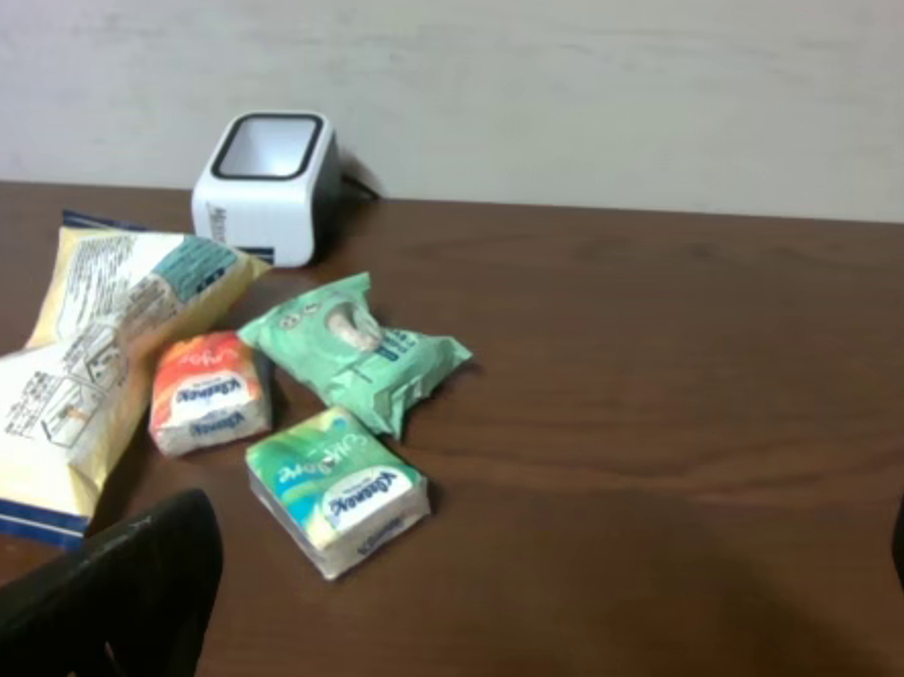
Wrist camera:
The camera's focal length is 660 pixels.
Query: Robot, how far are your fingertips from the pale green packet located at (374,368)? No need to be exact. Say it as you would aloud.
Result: Twenty-six centimetres
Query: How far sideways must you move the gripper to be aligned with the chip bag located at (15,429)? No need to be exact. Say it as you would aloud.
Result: Left: twenty-three centimetres
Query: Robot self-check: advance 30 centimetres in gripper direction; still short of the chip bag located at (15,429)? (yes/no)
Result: No
